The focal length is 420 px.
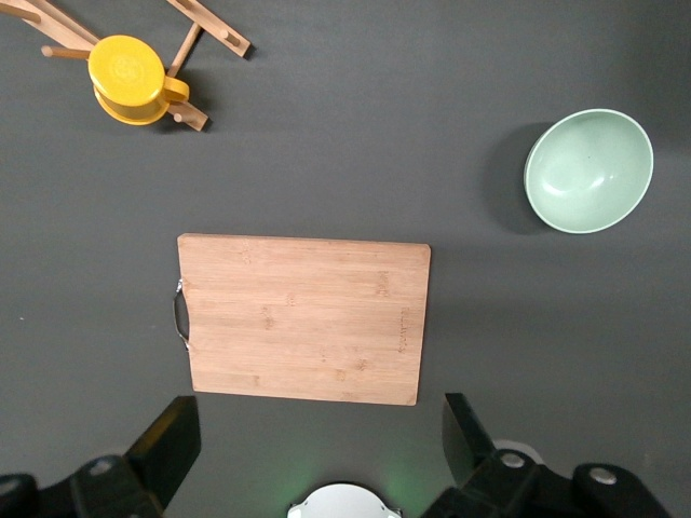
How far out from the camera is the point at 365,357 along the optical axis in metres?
0.585

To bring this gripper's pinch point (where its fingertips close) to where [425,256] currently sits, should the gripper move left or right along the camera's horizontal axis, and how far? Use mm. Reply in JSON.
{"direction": "right", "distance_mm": 109}

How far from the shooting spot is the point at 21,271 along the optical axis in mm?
591

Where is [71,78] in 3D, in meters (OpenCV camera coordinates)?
(-0.340, -0.228, 0.509)

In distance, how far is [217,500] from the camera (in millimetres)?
695

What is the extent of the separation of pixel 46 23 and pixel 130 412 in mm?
533

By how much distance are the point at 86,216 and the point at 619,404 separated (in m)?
0.790

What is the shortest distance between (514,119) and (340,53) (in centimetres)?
21.9

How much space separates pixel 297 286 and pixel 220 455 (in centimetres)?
32.8

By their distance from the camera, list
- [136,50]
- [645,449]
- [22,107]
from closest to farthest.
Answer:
1. [136,50]
2. [22,107]
3. [645,449]

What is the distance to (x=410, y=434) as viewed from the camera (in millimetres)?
632

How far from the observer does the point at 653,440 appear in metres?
0.611

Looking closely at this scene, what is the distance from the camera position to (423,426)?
0.626 m

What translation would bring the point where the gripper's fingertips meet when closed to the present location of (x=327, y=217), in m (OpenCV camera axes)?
(-0.017, -0.122, 0.377)

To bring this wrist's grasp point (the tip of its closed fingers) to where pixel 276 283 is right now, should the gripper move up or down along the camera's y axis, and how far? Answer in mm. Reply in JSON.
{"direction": "up", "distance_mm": 36}

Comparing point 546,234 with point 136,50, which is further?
point 546,234

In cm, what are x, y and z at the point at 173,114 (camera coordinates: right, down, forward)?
(-20.7, -17.5, 49.0)

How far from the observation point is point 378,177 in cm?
52.3

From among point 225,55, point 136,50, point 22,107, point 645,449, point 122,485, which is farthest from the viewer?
point 645,449

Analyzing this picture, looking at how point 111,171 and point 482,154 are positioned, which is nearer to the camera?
point 482,154

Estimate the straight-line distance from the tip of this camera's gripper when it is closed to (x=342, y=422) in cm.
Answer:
50.1

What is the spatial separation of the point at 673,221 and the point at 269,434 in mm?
629

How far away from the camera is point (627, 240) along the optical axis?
0.527 meters

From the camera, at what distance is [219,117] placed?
0.513 metres

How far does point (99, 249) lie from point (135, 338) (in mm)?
138

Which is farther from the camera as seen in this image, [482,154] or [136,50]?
[482,154]

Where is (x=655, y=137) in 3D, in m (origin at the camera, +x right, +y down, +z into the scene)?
(0.362, -0.149, 0.489)
